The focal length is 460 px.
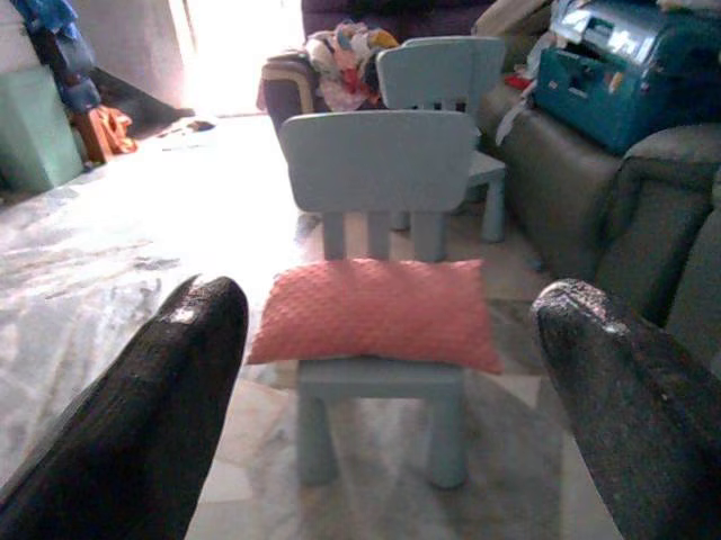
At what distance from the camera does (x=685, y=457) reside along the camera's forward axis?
0.199 ft

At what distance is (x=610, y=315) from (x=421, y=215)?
2.753ft

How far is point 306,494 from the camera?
90.8 centimetres

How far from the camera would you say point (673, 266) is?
35.37 inches

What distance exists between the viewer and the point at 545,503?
869 mm

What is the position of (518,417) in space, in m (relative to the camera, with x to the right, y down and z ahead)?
(0.344, 0.327, 1.026)

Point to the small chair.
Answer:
(382, 181)

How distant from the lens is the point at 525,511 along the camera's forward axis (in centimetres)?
86.0

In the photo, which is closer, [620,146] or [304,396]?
[304,396]

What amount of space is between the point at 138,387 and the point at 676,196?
1025 mm

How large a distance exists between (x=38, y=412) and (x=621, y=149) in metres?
1.500

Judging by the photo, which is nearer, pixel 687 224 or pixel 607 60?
pixel 687 224

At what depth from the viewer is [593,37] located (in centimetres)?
115.5

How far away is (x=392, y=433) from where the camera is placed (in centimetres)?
101.0

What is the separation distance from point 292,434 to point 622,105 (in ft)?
3.403

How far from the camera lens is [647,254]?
0.949m

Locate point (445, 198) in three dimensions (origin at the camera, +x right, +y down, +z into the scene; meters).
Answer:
(0.155, -0.138, 0.879)

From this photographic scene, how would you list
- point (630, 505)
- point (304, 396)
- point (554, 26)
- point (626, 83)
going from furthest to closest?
point (554, 26) > point (626, 83) > point (304, 396) > point (630, 505)
